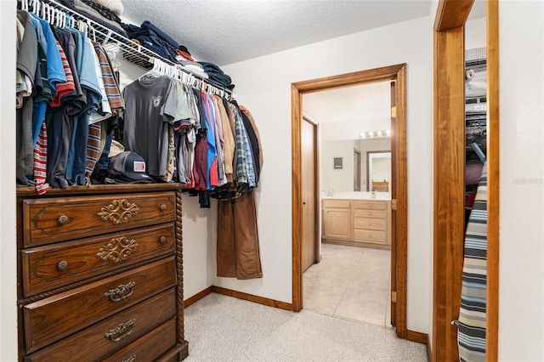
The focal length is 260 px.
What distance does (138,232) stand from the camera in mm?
1426

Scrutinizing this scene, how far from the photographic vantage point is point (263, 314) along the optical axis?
2.33 metres

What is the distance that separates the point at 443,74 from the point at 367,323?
6.36 ft

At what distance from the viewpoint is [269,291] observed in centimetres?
251

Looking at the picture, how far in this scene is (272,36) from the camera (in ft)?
7.15

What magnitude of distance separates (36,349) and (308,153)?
121 inches

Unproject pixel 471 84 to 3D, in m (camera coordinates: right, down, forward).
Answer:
(1.21, -0.59, 1.61)

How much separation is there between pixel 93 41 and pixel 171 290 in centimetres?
148

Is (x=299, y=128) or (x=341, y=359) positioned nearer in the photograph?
(x=341, y=359)

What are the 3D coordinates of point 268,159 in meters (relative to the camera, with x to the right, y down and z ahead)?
(-0.04, -0.21, 2.52)

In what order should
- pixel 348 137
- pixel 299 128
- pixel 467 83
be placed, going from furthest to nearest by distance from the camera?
1. pixel 348 137
2. pixel 299 128
3. pixel 467 83

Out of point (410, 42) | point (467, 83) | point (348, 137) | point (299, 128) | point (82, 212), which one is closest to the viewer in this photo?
point (82, 212)

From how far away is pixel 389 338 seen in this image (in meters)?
1.99

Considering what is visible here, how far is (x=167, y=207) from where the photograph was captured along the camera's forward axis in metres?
1.59

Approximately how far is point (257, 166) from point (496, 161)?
193 cm

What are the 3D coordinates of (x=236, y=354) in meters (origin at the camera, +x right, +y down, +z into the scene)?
(-0.24, 1.18, 1.80)

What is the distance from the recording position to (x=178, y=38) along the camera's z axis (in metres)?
2.24

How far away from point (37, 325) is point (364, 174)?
4.84 metres

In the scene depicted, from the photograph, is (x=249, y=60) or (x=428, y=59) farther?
(x=249, y=60)

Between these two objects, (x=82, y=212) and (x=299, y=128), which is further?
(x=299, y=128)

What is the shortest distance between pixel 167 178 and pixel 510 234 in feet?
5.42

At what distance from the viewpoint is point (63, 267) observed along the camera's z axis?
1109mm

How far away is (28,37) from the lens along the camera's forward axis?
39.9 inches
